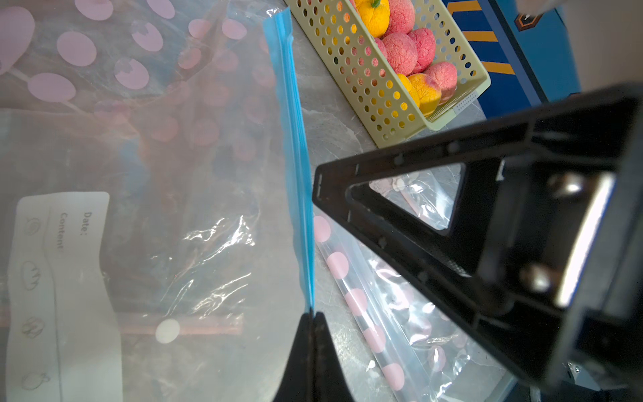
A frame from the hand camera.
> the point at (x=257, y=315) or the point at (x=308, y=64) nearer to camera
The point at (x=257, y=315)
> What's the difference between how far the point at (x=218, y=122) is and how far the point at (x=140, y=218) is from the camera in inches?
Around 2.0in
> Please tell me the depth of the point at (x=247, y=249) as seen from the camera. [inches]
Around 8.6in
> distance camera the point at (x=200, y=303)
[inches]
Around 7.5in
> Please tell me the depth of the point at (x=344, y=21) as seen from the camera. [inches]
Around 10.7in
> What's the spatial distance between the point at (x=218, y=122) and the point at (x=200, y=303) in inches?
Around 6.5in
